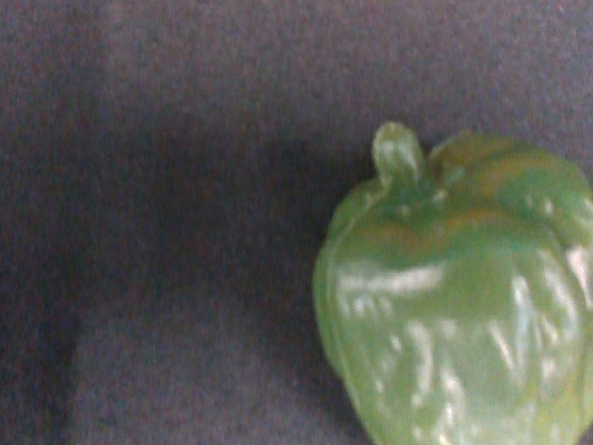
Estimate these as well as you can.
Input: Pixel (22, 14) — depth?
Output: 146 millimeters
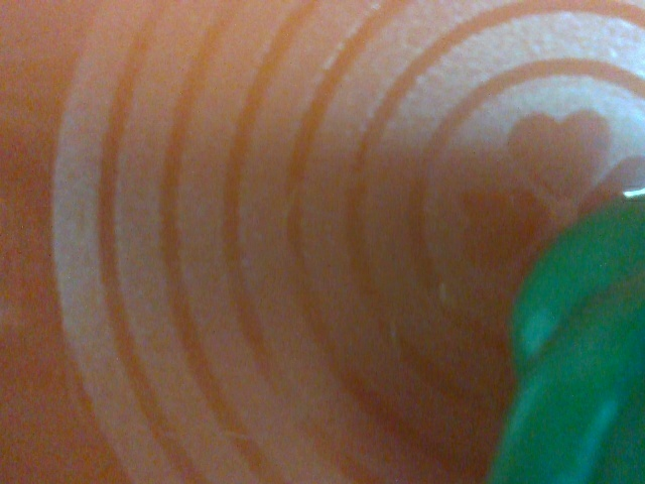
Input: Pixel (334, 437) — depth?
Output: 70 millimeters
